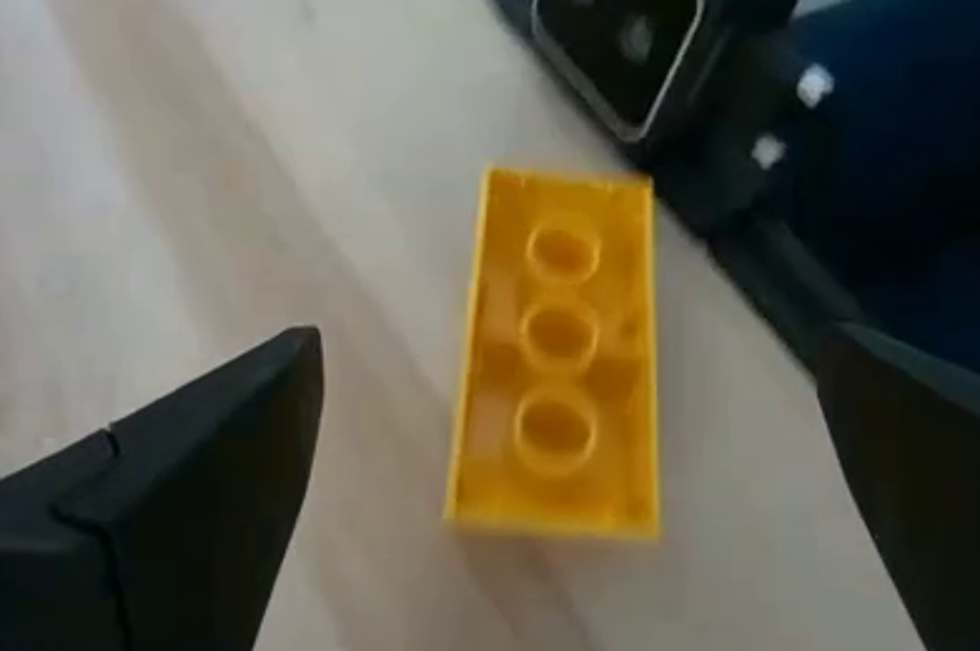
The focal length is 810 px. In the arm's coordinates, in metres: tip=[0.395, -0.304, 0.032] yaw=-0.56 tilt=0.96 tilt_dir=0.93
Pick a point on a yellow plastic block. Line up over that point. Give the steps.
Yellow plastic block: pixel (555, 436)
Spot straight below the gripper: (553, 413)
Gap right in the picture ≈ 0.001 m
Gap up in the picture ≈ -0.003 m
Picture right, in the arm's axes = (cos(yaw), sin(yaw)) = (cos(-0.56), sin(-0.56)) = (0.847, -0.531)
Picture up, in the arm's axes = (-sin(yaw), cos(yaw)) = (0.531, 0.847)
Move = gap right * picture right + gap up * picture up = 0.001 * (0.847, -0.531) + (-0.003) * (0.531, 0.847) = (-0.001, -0.003) m
Target = tip + move = (0.395, -0.304) + (-0.001, -0.003) = (0.394, -0.307) m
Length of the move = sqrt((-0.001)^2 + (-0.003)^2) = 0.003 m
Lined up already (within 0.02 m)? 0.003 < 0.02, so yes
